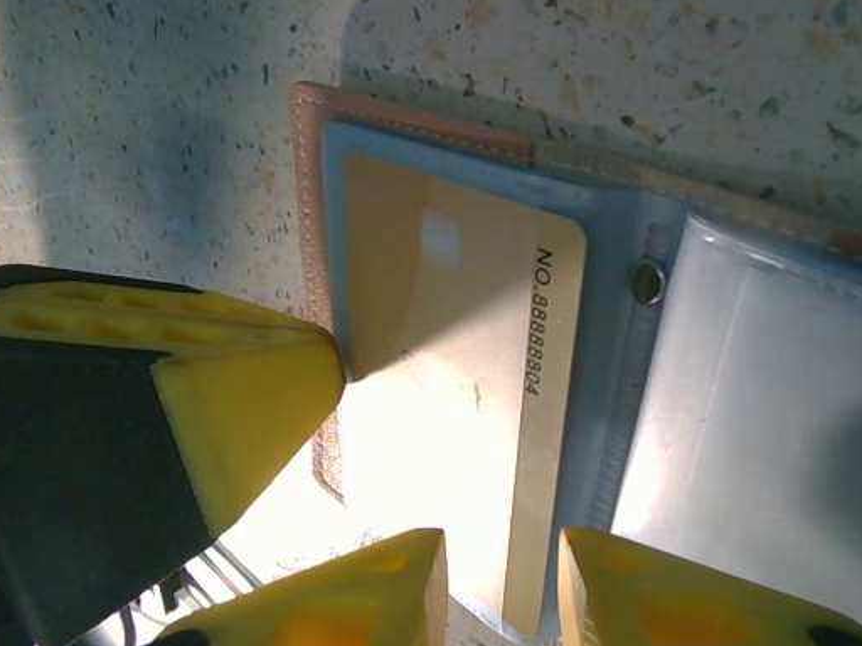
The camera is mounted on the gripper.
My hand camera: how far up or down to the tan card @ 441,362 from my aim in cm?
A correction of 1.3 centimetres up.
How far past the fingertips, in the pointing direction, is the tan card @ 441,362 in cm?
About 3.4 centimetres.
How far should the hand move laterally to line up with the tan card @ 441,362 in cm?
Maybe 1.1 centimetres to the left.
